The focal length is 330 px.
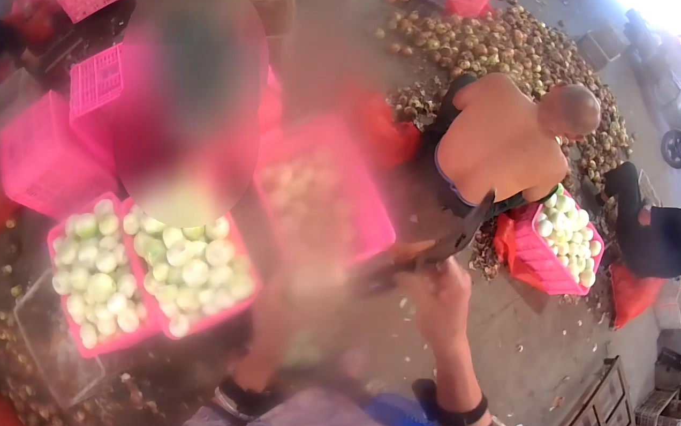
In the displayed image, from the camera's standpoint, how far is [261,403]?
14.83 inches

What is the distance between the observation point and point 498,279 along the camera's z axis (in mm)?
1433

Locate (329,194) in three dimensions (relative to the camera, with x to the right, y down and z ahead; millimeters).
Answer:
(-41, -72, 1257)

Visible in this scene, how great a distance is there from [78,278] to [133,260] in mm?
228

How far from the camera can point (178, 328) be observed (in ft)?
2.790

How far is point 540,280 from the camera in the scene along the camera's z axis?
1385mm

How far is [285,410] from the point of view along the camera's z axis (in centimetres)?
38.6

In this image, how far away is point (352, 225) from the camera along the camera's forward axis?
122.6cm

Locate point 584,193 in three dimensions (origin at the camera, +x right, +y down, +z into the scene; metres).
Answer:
(1.493, -0.180, 1.605)

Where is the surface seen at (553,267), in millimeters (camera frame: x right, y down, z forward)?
(1021, 217, 1318)

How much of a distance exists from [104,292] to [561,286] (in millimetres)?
1894

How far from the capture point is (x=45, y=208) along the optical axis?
1019 mm

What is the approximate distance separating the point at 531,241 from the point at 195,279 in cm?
141.5

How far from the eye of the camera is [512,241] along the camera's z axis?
1402 millimetres

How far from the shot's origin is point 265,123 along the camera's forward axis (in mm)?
1310
